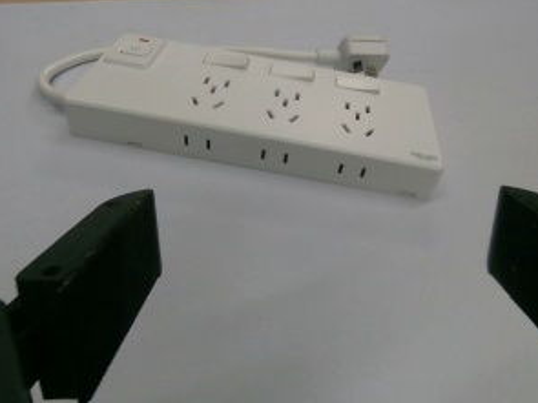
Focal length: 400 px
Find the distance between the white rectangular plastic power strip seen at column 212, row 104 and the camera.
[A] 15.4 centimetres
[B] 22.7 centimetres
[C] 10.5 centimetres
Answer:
B
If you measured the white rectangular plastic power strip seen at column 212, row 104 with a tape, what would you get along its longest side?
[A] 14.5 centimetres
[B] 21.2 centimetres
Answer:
B
